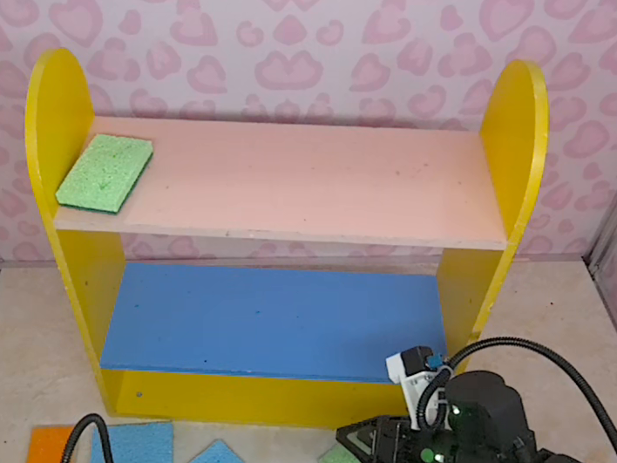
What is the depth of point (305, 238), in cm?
70.7
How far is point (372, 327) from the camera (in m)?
0.957
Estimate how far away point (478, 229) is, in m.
0.701
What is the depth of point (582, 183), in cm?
113.8
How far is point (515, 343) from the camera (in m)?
0.720
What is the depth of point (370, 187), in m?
0.742
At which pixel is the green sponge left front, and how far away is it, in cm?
(106, 173), 72.7 cm
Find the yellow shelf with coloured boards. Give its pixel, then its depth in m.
(182, 147), 1.034 m
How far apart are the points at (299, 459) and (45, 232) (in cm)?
49.5
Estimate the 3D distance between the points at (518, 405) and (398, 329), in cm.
35.2
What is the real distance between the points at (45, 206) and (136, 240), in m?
0.545
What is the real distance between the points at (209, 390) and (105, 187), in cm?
43.2
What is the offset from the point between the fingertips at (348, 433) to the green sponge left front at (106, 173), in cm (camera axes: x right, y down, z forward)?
-28.0, -30.3, -7.4
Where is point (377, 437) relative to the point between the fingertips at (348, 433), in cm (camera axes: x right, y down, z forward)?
2.1, -1.0, -8.1
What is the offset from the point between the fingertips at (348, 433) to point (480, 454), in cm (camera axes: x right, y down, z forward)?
11.2, -0.5, -14.6
